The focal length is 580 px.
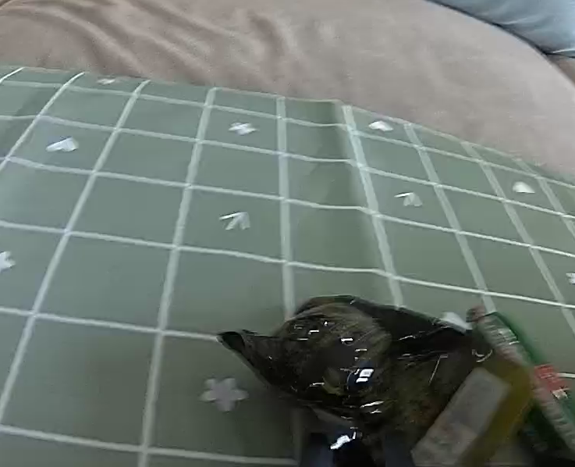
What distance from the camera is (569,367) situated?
0.743ft

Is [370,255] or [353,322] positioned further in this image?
[370,255]

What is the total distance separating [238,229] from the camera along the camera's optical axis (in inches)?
10.12

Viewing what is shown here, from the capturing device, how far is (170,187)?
27.4 centimetres

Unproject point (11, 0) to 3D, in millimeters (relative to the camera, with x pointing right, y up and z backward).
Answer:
(-288, 244, -517)

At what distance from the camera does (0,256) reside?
21.0 cm

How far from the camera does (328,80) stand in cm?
45.3

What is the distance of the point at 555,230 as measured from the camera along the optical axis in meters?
0.330

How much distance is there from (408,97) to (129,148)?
0.255 metres

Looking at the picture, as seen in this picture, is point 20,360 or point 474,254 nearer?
point 20,360

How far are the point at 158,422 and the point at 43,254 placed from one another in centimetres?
9.1

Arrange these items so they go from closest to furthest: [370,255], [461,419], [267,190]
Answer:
[461,419], [370,255], [267,190]

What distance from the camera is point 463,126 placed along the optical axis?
1.477ft

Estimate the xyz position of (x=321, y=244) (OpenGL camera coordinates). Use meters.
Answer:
(0.015, -0.005, -0.261)

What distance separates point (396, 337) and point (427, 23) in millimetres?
570

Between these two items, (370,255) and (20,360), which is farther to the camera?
(370,255)

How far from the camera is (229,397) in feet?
0.594

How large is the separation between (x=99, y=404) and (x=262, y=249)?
0.345 ft

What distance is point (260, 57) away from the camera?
1.491ft

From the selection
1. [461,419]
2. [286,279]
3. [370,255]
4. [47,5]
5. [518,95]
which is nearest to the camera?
[461,419]

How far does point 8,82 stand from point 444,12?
59.4cm

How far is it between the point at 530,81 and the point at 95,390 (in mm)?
569

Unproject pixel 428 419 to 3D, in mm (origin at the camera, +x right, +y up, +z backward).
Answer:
(36, -48, -142)
